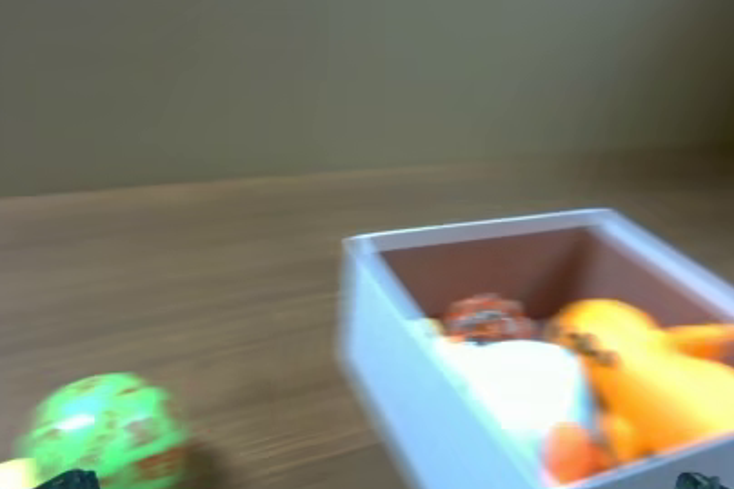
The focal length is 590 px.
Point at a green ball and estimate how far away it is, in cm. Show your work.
Pixel: (108, 429)
Edges: (46, 400), (178, 480)
Size in pixels = √((178 - 46)² + (480 - 400)²) = 154 px
Real size ≈ 6.8 cm
Distance from the camera = focal length · real size / size in pixels = 590 · 6.8 / 154 = 26.1 cm
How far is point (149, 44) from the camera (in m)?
0.526
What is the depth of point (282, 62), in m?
0.581
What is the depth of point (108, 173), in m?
0.572
